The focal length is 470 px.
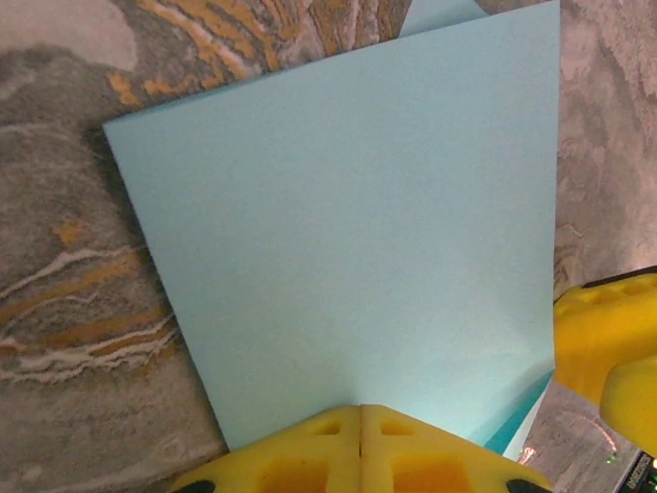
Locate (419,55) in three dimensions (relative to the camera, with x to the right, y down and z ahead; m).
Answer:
(0.016, -0.033, 0.081)

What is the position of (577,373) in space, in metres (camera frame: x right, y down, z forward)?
(0.079, 0.041, 0.144)

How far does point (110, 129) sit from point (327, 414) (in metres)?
0.06

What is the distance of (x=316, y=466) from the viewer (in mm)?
71

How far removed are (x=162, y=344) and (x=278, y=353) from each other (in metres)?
0.02

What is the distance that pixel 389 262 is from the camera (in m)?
0.09

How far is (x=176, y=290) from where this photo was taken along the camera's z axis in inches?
2.42

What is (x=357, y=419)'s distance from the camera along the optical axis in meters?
0.08

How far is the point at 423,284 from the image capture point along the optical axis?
9.4cm

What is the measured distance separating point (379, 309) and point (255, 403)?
1.11 inches

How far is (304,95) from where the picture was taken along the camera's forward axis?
6.7cm

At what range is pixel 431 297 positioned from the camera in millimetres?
97

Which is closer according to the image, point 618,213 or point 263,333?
point 263,333

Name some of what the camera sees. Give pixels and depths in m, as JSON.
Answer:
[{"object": "light-blue paper", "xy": [345, 210], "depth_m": 0.077}]

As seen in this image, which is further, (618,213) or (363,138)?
(618,213)

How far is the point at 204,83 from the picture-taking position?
0.06 m

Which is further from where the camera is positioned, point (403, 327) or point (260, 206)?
point (403, 327)
